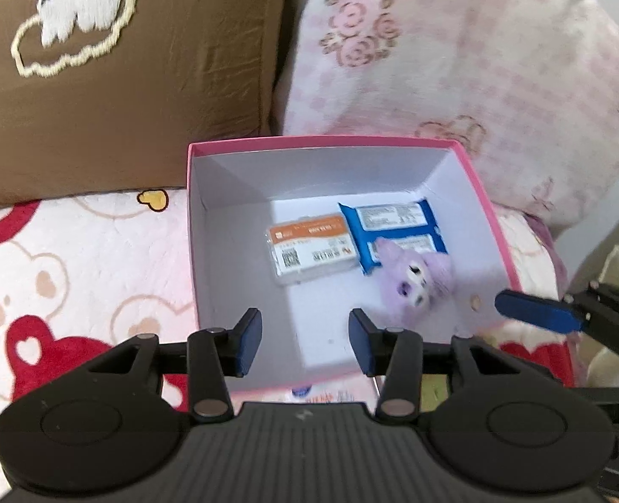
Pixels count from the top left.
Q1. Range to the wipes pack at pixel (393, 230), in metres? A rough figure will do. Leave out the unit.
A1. 0.36

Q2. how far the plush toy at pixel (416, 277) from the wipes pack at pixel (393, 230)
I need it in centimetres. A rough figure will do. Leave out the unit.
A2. 7

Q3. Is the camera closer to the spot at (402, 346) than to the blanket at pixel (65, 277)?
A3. yes

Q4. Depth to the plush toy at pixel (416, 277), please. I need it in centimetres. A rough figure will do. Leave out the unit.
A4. 32

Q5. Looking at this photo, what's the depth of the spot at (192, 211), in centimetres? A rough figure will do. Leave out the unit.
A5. 25

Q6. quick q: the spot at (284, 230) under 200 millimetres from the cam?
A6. no

